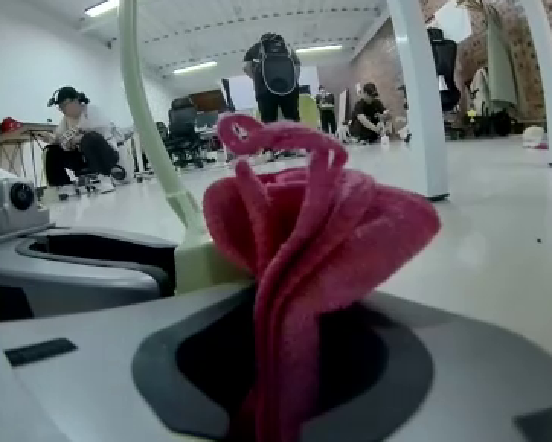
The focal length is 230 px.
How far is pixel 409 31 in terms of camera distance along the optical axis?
300 mm

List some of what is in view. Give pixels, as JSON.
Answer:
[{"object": "red cloth", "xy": [310, 224]}]

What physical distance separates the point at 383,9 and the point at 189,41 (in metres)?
4.391

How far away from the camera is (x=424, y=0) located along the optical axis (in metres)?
2.005

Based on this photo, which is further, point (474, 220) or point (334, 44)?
point (334, 44)

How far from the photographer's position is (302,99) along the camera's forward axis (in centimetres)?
232.0

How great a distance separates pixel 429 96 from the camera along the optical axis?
338mm

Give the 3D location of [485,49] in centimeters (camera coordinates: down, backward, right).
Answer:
(-176.6, -151.8, 238.0)

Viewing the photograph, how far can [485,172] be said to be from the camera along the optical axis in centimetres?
50.4

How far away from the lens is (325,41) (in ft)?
15.092

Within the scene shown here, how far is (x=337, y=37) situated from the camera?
4.602 m

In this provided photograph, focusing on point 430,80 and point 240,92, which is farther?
point 240,92

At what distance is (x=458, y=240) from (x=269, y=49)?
2.345m

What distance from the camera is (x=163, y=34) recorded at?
353.5 centimetres

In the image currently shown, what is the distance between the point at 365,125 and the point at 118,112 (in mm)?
4681

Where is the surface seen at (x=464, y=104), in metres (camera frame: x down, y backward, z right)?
(-1.117, -1.764, 1.987)

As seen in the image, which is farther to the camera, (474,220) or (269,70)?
(269,70)

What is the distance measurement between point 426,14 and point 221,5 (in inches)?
138.45
